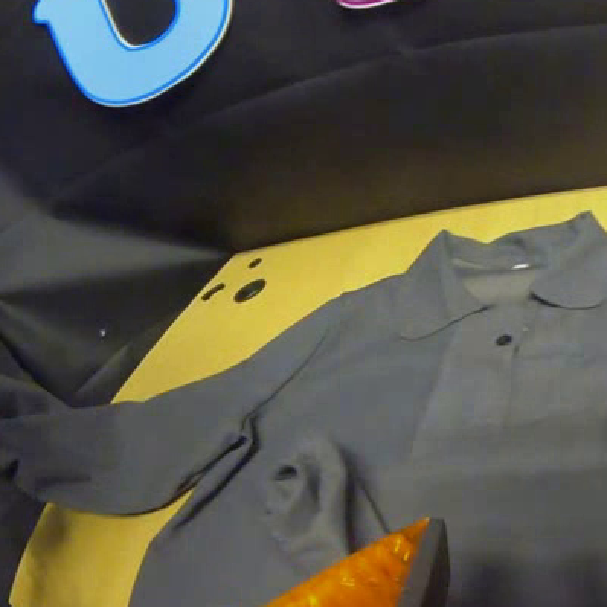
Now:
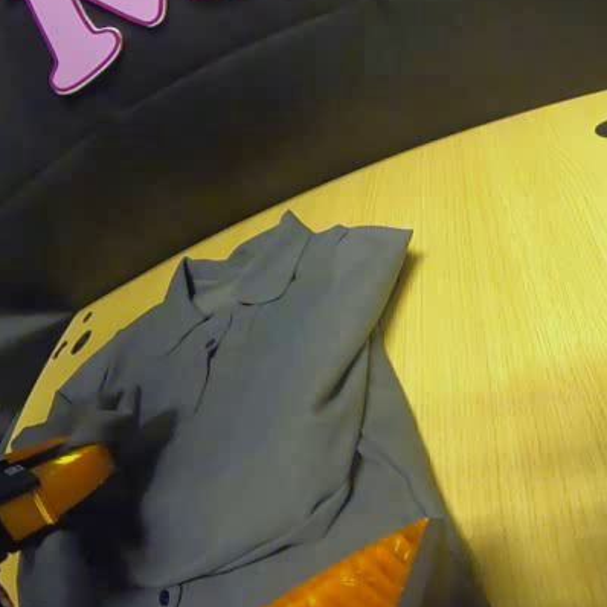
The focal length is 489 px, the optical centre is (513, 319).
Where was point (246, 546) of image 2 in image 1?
out of view
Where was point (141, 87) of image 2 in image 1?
[444, 29]
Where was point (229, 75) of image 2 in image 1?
[556, 48]
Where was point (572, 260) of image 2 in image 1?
out of view
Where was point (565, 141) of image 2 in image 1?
out of view
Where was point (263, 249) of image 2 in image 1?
[561, 247]
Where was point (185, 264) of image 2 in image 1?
[444, 238]
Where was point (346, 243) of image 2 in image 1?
out of view
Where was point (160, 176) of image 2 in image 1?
[423, 132]
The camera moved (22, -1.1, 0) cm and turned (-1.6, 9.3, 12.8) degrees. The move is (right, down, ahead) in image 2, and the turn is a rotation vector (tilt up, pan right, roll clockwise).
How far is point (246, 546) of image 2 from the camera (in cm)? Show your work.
Same point in image 1: out of view, so can't triangulate
Depth by eye ≈ 21.3 cm
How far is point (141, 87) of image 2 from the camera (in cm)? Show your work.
Same point in image 1: (444, 29)
Lens distortion: too large to triangulate
Depth by eye ≈ 37.4 cm
